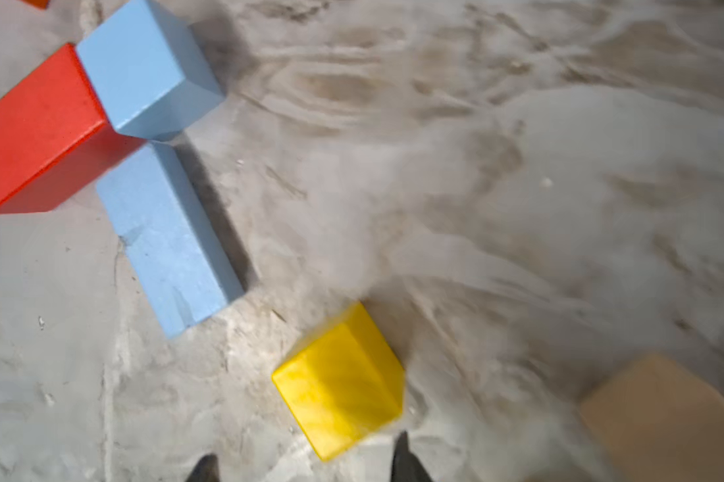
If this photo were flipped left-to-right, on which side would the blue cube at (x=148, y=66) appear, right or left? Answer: right
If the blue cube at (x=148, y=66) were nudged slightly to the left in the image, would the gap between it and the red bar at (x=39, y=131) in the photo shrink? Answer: yes
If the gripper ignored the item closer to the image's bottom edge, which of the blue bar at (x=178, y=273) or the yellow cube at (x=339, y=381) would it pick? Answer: the blue bar
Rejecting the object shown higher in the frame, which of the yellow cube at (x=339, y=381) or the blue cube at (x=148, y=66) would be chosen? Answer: the yellow cube
